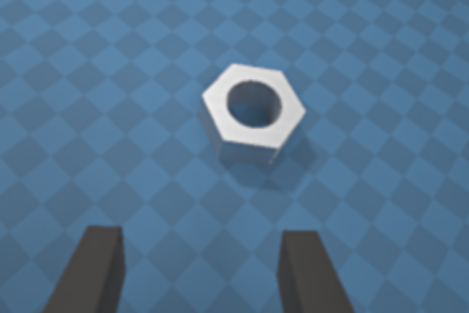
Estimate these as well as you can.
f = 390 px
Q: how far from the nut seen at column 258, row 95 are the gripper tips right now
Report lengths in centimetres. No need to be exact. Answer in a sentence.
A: The Euclidean distance from the gripper fingertips to the nut seen at column 258, row 95 is 9 cm.
